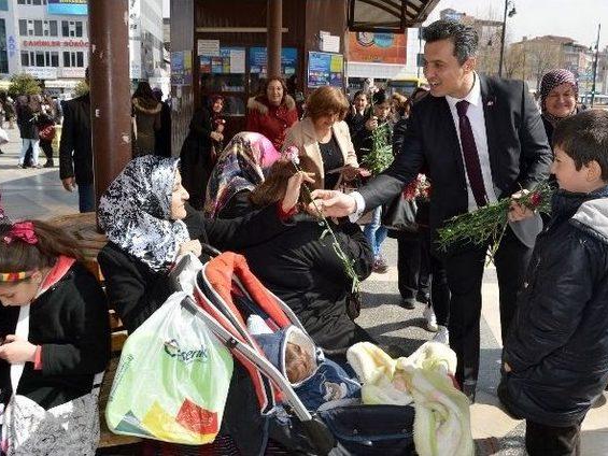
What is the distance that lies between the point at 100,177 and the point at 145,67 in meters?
61.0

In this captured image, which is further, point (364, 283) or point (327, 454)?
point (364, 283)

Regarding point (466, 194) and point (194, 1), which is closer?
point (466, 194)

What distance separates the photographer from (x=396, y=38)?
45.0 meters

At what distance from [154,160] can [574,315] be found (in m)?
1.72

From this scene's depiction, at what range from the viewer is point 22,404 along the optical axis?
224 centimetres

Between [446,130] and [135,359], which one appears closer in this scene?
[135,359]

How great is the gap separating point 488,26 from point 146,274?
70.5 m

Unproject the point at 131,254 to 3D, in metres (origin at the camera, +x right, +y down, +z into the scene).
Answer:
(-0.68, 0.10, 2.45)

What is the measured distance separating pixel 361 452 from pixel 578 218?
3.72 feet

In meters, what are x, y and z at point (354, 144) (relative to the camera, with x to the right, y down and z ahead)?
(0.54, -0.88, 6.52)

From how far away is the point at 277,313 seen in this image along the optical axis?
2.65 meters

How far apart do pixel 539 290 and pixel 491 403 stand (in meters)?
1.60

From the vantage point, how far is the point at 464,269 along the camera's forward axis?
331cm

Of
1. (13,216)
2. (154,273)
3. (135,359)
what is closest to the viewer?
(135,359)

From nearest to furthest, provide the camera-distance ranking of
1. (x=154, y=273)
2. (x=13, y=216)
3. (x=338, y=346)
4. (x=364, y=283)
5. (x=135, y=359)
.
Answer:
(x=135, y=359), (x=154, y=273), (x=338, y=346), (x=364, y=283), (x=13, y=216)

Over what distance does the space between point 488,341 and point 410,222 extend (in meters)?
1.10

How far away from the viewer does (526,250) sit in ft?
10.3

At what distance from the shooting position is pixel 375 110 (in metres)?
7.25

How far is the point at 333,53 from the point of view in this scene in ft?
34.8

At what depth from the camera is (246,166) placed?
388cm

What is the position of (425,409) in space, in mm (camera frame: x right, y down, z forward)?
(452, 673, 2275)

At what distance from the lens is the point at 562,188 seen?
2.28m
